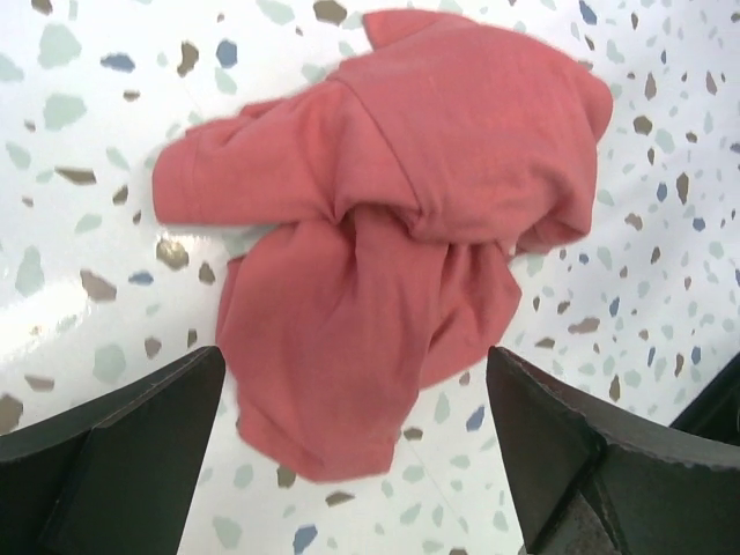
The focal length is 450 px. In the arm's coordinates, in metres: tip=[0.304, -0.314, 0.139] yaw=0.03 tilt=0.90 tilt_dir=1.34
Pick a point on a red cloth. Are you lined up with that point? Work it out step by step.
Red cloth: pixel (441, 155)
Where the gripper would land, going straight down: (305, 330)
Error right in the image ≈ 0.055 m
Error up in the image ≈ 0.083 m
Image right, in the arm's axes = (cos(yaw), sin(yaw)) = (cos(0.03), sin(0.03)) = (1.000, 0.030)
Image up, in the arm's axes = (-sin(yaw), cos(yaw)) = (-0.030, 1.000)
Move = error right · image right + error up · image up = 0.055 · (1.000, 0.030) + 0.083 · (-0.030, 1.000) = (0.053, 0.085) m
New position = tip + move = (0.304, -0.314) + (0.053, 0.085) = (0.357, -0.229) m
Length of the move = √(0.053² + 0.085²) = 0.100 m
Lined up (within 0.02 m)? 0.100 ≥ 0.02, so no
